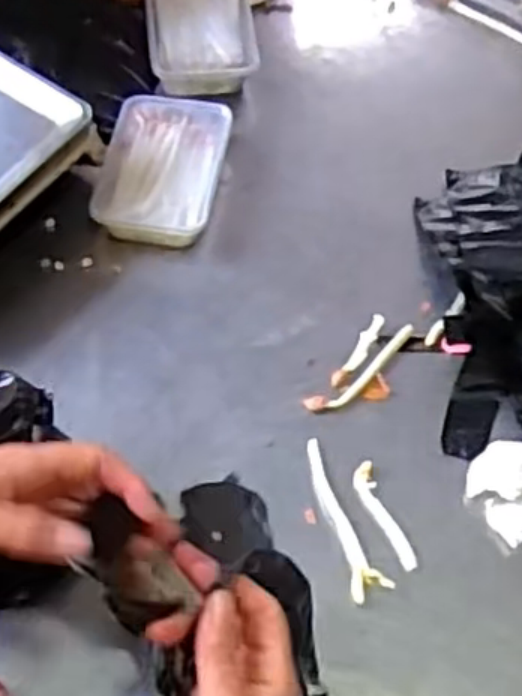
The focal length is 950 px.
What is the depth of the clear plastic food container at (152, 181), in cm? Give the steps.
Edges: (178, 98), (140, 242)
Physical size ≈ 14.6 cm
Size in pixels = √((178 - 140)² + (242 - 98)²) = 149 px
Distance = focal length × physical size / size in pixels = 950 × 14.6 / 149 = 93.1 cm
